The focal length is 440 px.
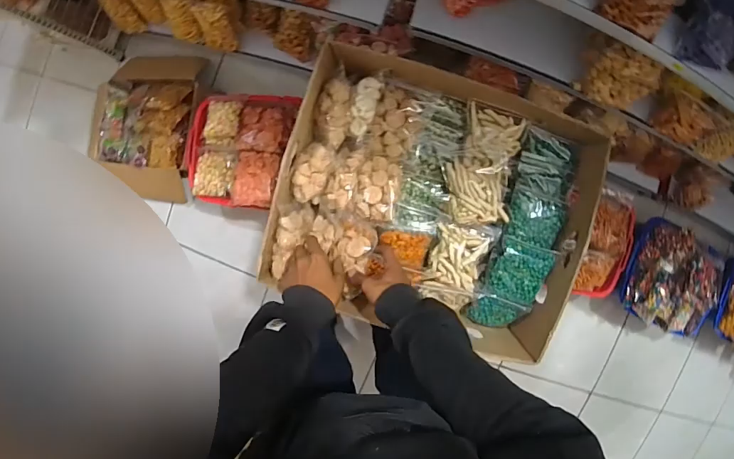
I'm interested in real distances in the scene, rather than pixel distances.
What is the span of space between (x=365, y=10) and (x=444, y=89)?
264 millimetres

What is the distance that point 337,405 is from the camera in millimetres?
461

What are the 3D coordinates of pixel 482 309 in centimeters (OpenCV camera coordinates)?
(22.2, 15.2, 80.8)

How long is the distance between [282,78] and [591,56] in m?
0.89

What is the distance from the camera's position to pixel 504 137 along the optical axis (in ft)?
2.40

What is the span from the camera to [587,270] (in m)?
1.09

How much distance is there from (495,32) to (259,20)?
696 mm

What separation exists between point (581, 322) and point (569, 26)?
1060 millimetres

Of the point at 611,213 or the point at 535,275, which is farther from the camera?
the point at 611,213

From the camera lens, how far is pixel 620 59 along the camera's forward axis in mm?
617

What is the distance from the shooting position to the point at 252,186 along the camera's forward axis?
108.4 centimetres

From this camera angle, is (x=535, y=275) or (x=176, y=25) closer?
(x=535, y=275)

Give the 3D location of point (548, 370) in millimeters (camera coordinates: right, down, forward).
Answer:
(704, 539, 1516)

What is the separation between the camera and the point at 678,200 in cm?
121.9

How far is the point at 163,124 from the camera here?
117.0 cm

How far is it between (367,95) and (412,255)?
0.952 ft

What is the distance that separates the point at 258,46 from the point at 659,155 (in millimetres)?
1330

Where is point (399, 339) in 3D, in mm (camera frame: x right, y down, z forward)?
(44, 143, 559)

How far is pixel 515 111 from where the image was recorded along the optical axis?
0.68 metres

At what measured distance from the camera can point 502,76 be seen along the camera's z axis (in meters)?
0.98
